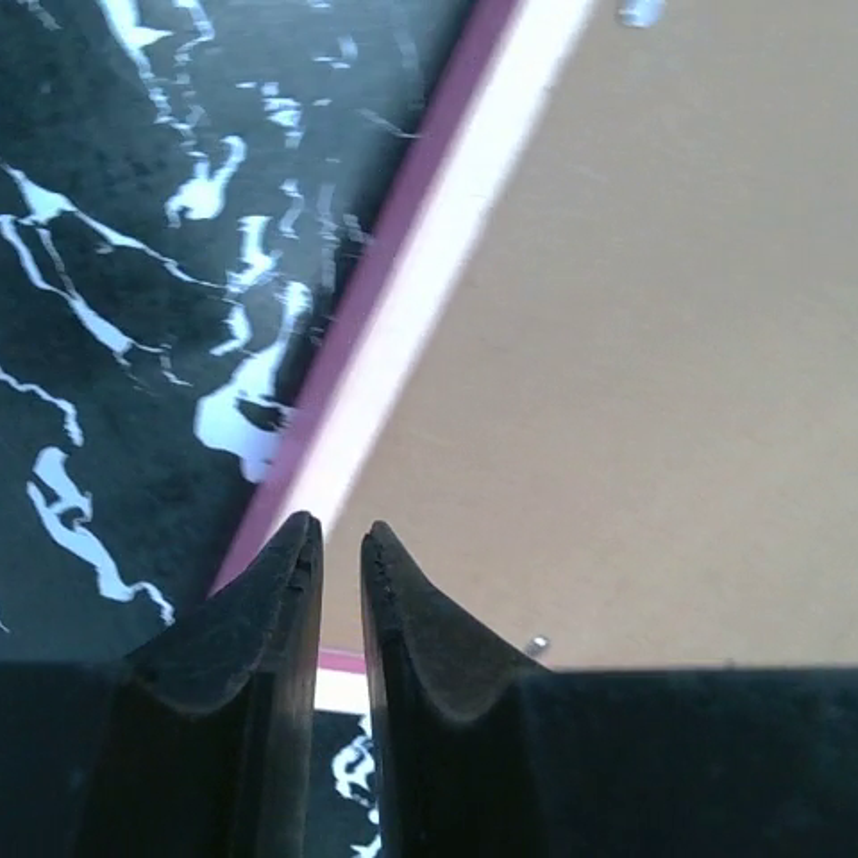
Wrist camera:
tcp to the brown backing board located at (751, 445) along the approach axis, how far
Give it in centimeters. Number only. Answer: 8
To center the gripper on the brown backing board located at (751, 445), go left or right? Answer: right
